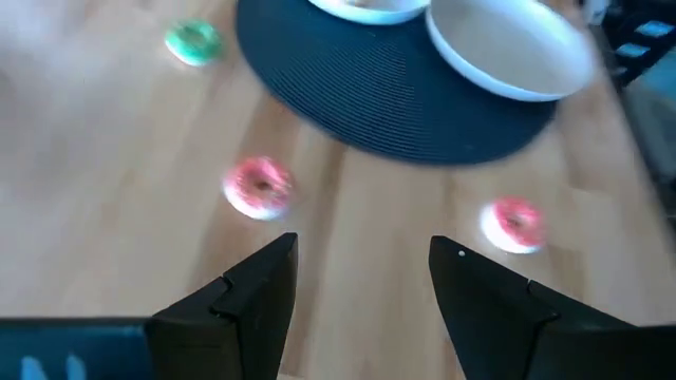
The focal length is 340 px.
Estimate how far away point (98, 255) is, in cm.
21.8
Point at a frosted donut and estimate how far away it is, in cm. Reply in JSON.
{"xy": [257, 184], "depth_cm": 25.0}
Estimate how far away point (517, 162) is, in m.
0.33
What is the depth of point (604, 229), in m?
0.31
